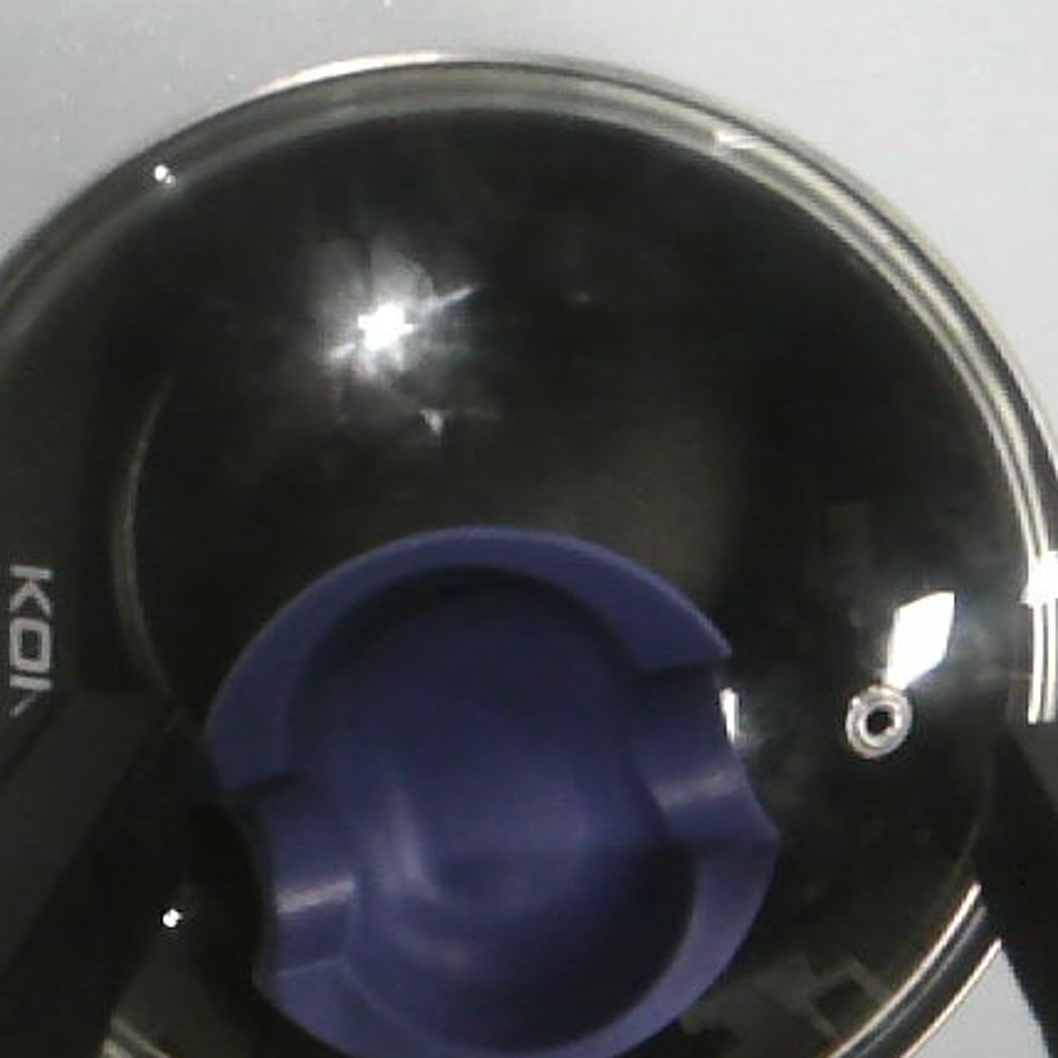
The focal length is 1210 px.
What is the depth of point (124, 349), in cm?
16.4
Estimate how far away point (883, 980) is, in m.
0.187
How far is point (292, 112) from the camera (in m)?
0.151
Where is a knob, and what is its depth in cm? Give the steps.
Location: (480, 804)
Edges: (256, 858), (737, 752)
Apparent span = √((737 − 256)² + (858 − 752)²) = 493 px
Real span ≈ 5.1 cm
Distance = focal length × real span ÷ apparent span = 1210 × 5.1 ÷ 493 = 12.5 cm
